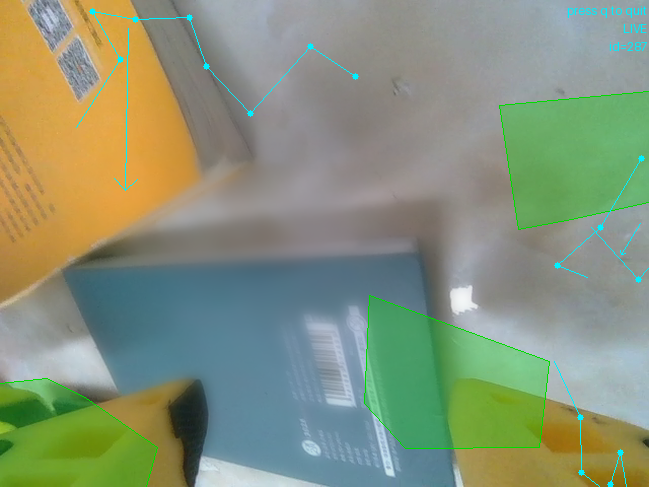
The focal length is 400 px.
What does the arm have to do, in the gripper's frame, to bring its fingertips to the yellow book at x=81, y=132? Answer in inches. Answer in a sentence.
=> The yellow book at x=81, y=132 is 2.9in to the left, 2.0in up and 2.2in forward.
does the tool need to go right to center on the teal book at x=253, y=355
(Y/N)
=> N
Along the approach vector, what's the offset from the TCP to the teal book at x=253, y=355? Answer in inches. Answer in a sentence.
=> The teal book at x=253, y=355 is 1.5in ahead.
